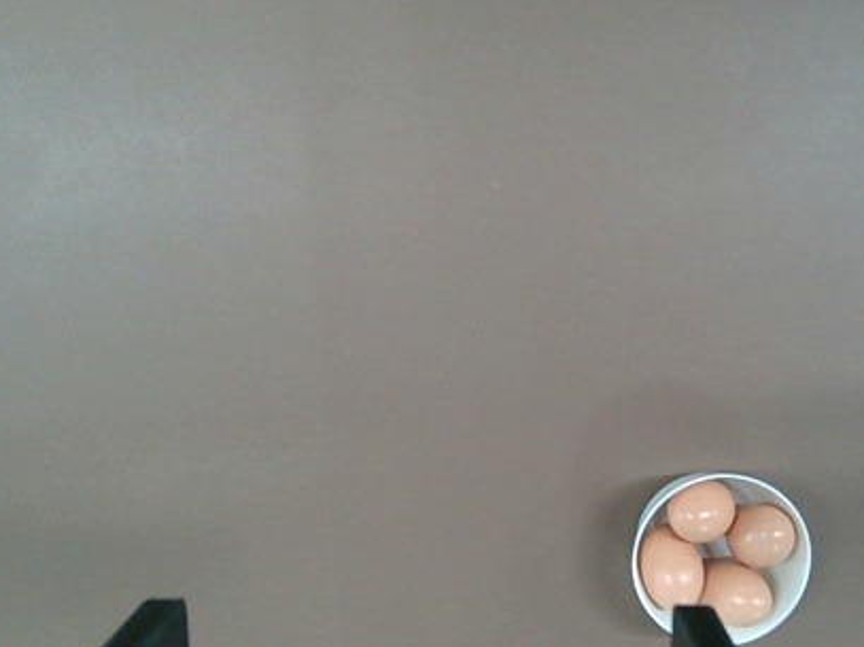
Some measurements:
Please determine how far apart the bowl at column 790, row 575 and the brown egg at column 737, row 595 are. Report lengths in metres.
0.053 m
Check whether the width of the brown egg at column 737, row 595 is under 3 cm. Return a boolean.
False
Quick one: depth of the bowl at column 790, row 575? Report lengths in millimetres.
549 mm
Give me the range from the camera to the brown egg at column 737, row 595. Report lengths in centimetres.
52.0 cm
